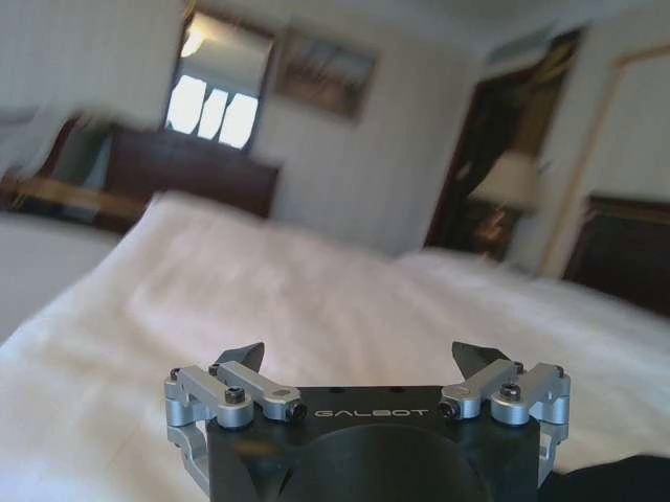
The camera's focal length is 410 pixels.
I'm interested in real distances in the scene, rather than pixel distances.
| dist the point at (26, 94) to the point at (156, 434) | 361 cm. |
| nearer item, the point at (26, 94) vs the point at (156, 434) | The point at (156, 434). |
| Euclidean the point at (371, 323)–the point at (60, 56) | 340 cm. |
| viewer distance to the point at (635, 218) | 199 cm. |
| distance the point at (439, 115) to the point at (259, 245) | 320 cm. |
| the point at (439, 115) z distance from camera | 379 cm. |
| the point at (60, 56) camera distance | 294 cm. |
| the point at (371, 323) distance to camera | 74 cm. |
